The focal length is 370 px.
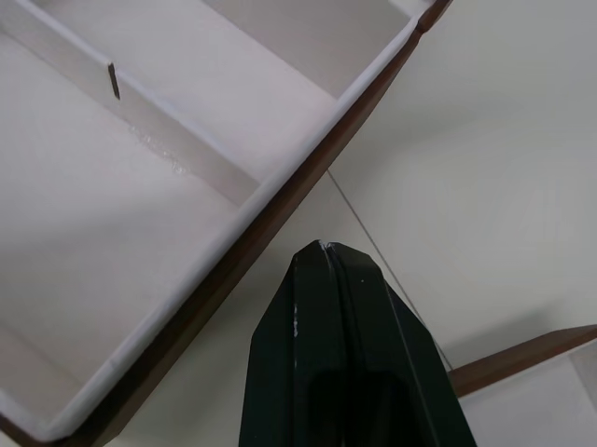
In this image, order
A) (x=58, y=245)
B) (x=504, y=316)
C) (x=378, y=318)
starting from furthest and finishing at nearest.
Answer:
1. (x=504, y=316)
2. (x=58, y=245)
3. (x=378, y=318)

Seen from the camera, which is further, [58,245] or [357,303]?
[58,245]

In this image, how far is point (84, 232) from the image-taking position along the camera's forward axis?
0.387ft

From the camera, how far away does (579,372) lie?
147 millimetres

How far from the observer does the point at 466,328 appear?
0.142m

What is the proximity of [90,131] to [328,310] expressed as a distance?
115mm

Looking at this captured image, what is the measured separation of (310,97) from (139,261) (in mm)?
95

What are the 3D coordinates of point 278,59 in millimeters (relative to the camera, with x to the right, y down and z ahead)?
(-8, -72, 159)

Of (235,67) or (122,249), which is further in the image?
(235,67)

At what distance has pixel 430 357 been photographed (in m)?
0.062

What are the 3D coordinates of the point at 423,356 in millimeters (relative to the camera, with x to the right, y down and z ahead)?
(22, 23, 62)

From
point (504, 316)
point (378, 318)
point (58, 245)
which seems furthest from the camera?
point (504, 316)

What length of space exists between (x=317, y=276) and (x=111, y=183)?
8.8 cm

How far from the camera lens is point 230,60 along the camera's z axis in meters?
0.156

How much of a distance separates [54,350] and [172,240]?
4.6 centimetres

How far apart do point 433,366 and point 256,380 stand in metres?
0.029

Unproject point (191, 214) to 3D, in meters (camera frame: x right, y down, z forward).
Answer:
(-0.037, -0.003, 0.127)

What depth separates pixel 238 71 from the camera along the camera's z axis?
15.5 centimetres

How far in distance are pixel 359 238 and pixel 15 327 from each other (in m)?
0.116

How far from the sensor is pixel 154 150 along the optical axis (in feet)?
0.429

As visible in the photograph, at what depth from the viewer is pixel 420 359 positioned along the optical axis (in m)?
0.061

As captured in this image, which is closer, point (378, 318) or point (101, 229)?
point (378, 318)

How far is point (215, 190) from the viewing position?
130 millimetres
